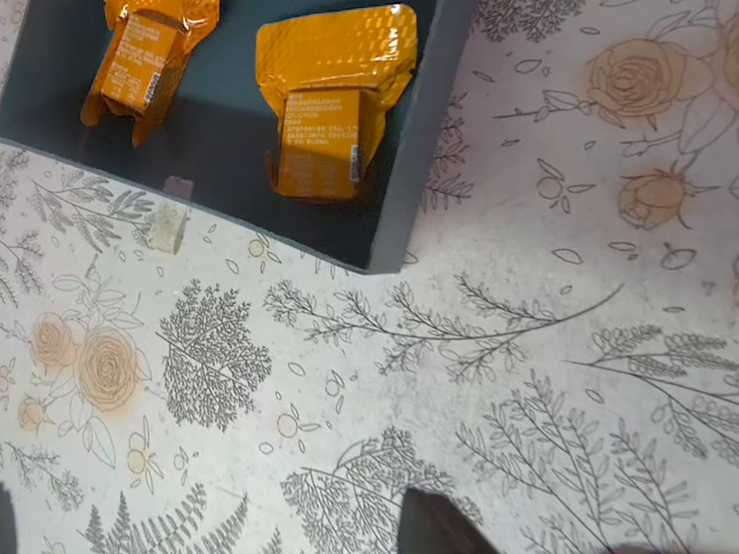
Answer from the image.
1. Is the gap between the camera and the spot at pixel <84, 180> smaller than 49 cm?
yep
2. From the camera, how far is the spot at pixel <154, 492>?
about 27.3 cm
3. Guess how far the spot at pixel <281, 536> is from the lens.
about 25.9 cm
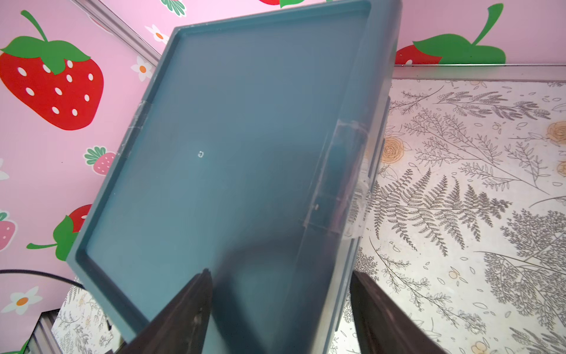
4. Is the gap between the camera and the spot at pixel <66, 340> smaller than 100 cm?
yep
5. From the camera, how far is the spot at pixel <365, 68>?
about 9.7 cm
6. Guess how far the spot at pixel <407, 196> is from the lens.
about 26.8 cm
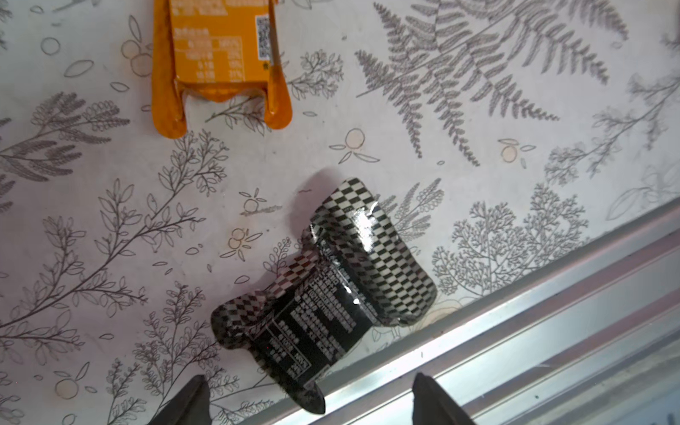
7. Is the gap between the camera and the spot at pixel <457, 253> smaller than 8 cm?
nope
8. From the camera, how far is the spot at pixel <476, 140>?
about 13.2 cm
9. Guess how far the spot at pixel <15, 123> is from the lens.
about 9.6 cm
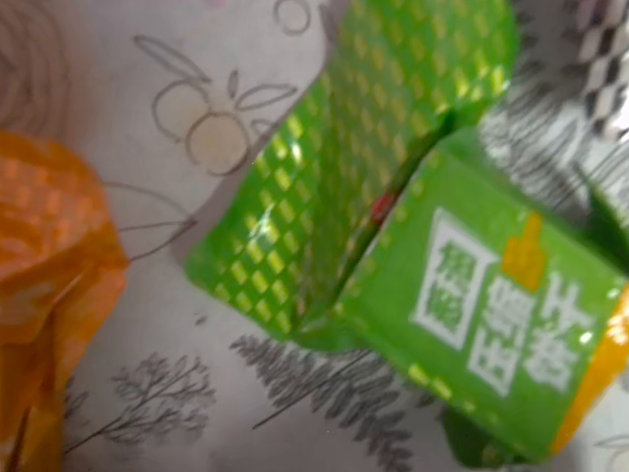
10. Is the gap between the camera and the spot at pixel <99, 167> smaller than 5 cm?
nope
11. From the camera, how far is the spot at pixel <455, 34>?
about 7.2 cm
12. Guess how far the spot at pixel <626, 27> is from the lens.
about 7.1 cm
